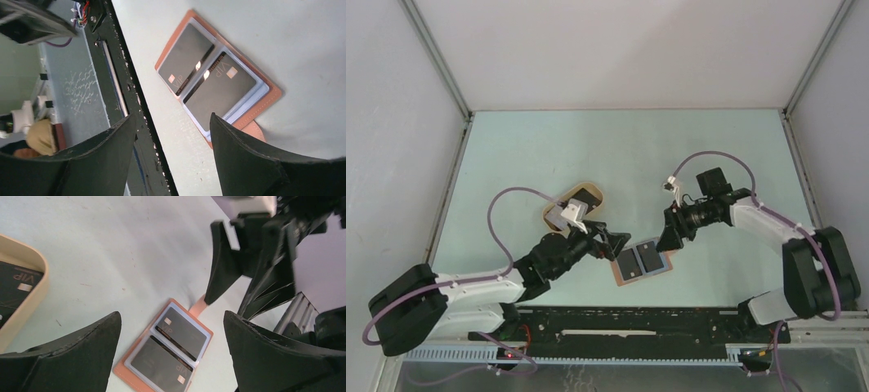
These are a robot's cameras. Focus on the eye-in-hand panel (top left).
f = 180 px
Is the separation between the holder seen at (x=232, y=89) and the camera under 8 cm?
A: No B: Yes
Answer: A
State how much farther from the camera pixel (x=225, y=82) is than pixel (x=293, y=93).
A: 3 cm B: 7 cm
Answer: A
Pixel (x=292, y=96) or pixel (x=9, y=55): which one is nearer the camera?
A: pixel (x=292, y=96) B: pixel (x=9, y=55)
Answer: A
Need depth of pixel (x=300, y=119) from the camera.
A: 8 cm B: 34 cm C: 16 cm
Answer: C
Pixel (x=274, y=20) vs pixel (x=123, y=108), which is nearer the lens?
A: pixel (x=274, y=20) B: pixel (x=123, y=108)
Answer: A
